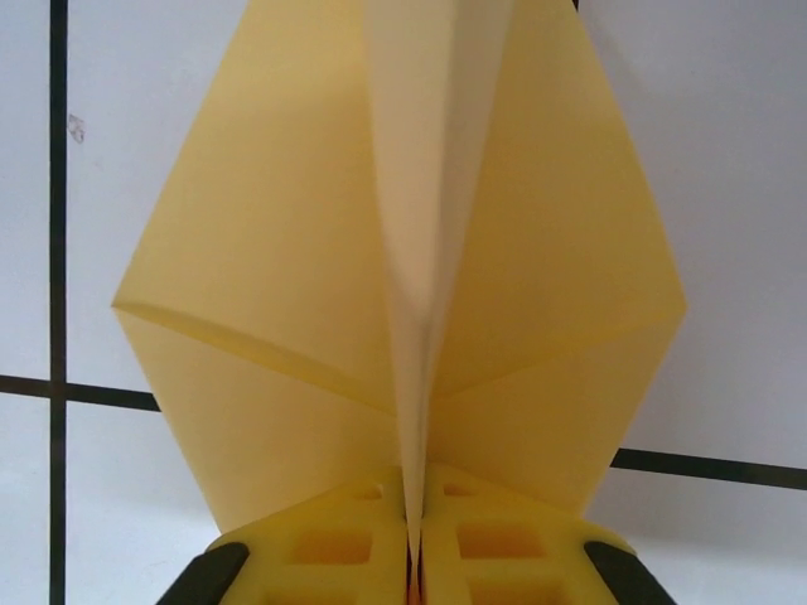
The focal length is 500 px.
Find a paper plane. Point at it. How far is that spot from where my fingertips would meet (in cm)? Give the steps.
Where the fingertips would meet: at (414, 491), depth ≈ 9.3 cm
Paper plane: at (266, 277), depth ≈ 9.7 cm
Forward = object depth − fingertip depth = 9.7 − 9.3 = 0.4 cm
Right of the fingertips ≈ -2.9 cm
Down from the fingertips ≈ -4.0 cm
Straight-line distance = √(forward² + right² + down²) = √(0.4² + (-2.9)² + (-4.0)²) = 5.0 cm
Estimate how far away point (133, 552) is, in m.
0.110
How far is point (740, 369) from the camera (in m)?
0.091
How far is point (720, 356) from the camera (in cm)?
9.1
